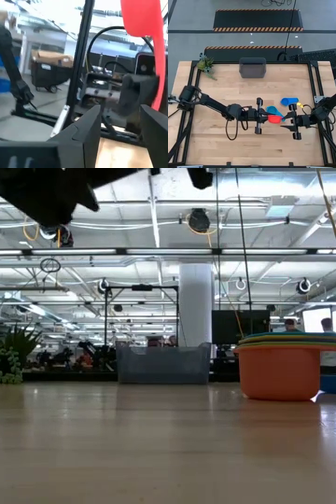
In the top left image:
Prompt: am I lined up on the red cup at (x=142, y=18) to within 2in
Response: nope

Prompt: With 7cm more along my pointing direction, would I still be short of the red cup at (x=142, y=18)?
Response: nope

